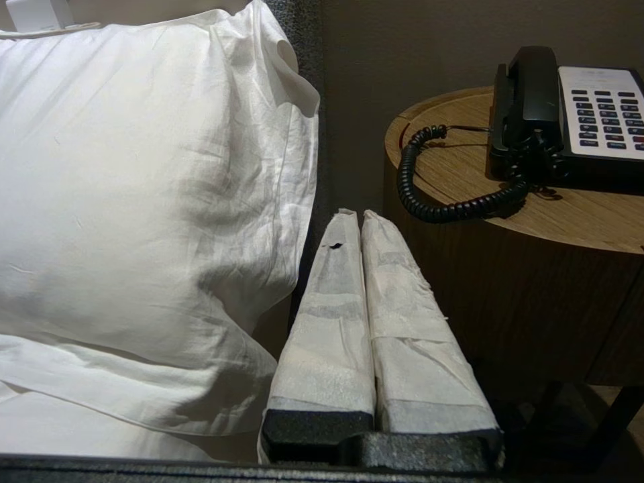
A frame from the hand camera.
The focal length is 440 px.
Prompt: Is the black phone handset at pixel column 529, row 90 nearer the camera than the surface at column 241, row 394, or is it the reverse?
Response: the surface at column 241, row 394

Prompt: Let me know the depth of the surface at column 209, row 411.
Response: roughly 29.9 cm

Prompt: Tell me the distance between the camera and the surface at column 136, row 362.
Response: roughly 29.5 cm

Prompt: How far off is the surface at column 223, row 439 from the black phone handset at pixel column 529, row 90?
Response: roughly 41.3 cm

